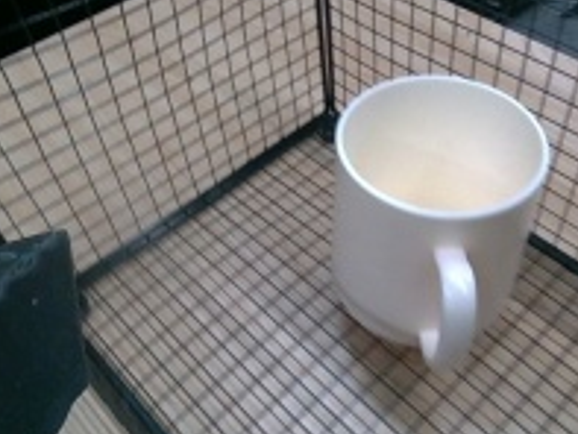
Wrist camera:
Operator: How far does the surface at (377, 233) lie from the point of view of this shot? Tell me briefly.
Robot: 23.5 centimetres or so.
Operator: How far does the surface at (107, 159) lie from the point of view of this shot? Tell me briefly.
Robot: 40.0 centimetres or so.
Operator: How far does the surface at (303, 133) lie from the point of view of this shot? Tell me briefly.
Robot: 39.5 centimetres or so.
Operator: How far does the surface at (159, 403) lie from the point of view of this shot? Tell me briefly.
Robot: 28.9 centimetres or so.
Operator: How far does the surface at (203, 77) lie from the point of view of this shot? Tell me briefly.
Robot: 45.0 centimetres or so.
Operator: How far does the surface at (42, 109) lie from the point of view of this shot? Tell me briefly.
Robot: 43.2 centimetres or so.
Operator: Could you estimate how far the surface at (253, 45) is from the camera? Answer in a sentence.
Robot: I'd say 46.9 centimetres.
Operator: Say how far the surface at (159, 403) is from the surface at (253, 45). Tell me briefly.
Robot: Just about 27.7 centimetres.
